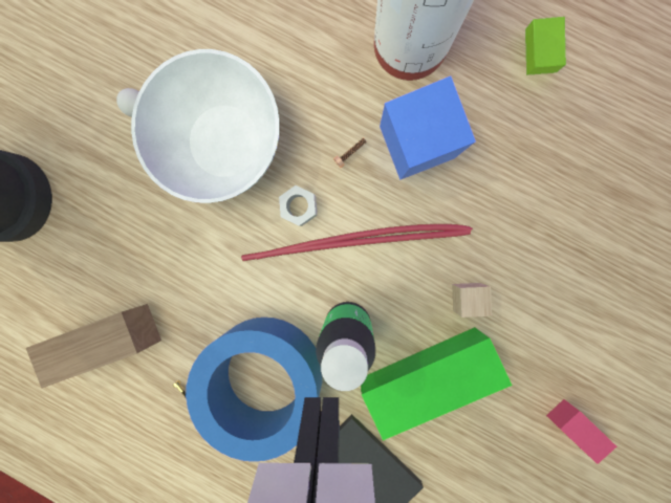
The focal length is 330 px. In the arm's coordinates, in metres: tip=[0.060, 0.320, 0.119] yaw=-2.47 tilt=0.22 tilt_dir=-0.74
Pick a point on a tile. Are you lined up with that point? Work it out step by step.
Tile: at (383, 460)
Going straight down, the gripper lands at: (332, 359)
Offset right in the image: about 0.042 m
Offset up in the image: about -0.134 m
Image right, in the arm's axes = (cos(yaw), sin(yaw)) = (cos(-2.47), sin(-2.47)) = (-0.783, -0.622)
Image up, in the arm's axes = (-sin(yaw), cos(yaw)) = (0.622, -0.783)
Move = offset right * image right + offset up * image up = 0.042 * (-0.783, -0.622) + (-0.134) * (0.622, -0.783) = (-0.116, 0.079) m
New position = tip + move = (0.060, 0.320) + (-0.116, 0.079) = (-0.056, 0.399) m
Distance to move = sqrt((-0.116)^2 + 0.079^2) = 0.140 m
Lined up (within 0.02 m)? 0.140 >= 0.02, so no
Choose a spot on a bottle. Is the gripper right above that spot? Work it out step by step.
Bottle: at (346, 346)
Going straight down, the gripper lands at: (332, 359)
Offset right in the image: about 0.009 m
Offset up in the image: about 0.008 m
Image right, in the arm's axes = (cos(yaw), sin(yaw)) = (cos(-2.47), sin(-2.47)) = (-0.783, -0.622)
Image up, in the arm's axes = (-sin(yaw), cos(yaw)) = (0.622, -0.783)
Move = offset right * image right + offset up * image up = 0.009 * (-0.783, -0.622) + 0.008 * (0.622, -0.783) = (-0.002, -0.012) m
New position = tip + move = (0.060, 0.320) + (-0.002, -0.012) = (0.058, 0.308) m
Distance to move = sqrt((-0.002)^2 + (-0.012)^2) = 0.012 m
Lined up (within 0.02 m)? 0.012 < 0.02, so yes
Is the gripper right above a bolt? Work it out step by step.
Bolt: at (349, 153)
Going straight down, the gripper lands at: (332, 359)
Offset right in the image: about 0.009 m
Offset up in the image: about 0.156 m
Image right, in the arm's axes = (cos(yaw), sin(yaw)) = (cos(-2.47), sin(-2.47)) = (-0.783, -0.622)
Image up, in the arm's axes = (-sin(yaw), cos(yaw)) = (0.622, -0.783)
Move = offset right * image right + offset up * image up = 0.009 * (-0.783, -0.622) + 0.156 * (0.622, -0.783) = (0.090, -0.128) m
New position = tip + move = (0.060, 0.320) + (0.090, -0.128) = (0.150, 0.192) m
Distance to move = sqrt(0.090^2 + (-0.128)^2) = 0.156 m
Lined up (within 0.02 m)? 0.156 >= 0.02, so no
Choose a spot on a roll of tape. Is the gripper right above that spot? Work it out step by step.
Roll of tape: at (235, 416)
Going straight down, the gripper lands at: (332, 359)
Offset right in the image: about -0.096 m
Offset up in the image: about -0.087 m
Image right, in the arm's axes = (cos(yaw), sin(yaw)) = (cos(-2.47), sin(-2.47)) = (-0.783, -0.622)
Image up, in the arm's axes = (-sin(yaw), cos(yaw)) = (0.622, -0.783)
Move = offset right * image right + offset up * image up = -0.096 * (-0.783, -0.622) + (-0.087) * (0.622, -0.783) = (0.021, 0.128) m
New position = tip + move = (0.060, 0.320) + (0.021, 0.128) = (0.081, 0.448) m
Distance to move = sqrt(0.021^2 + 0.128^2) = 0.130 m
Lined up (within 0.02 m)? 0.130 >= 0.02, so no
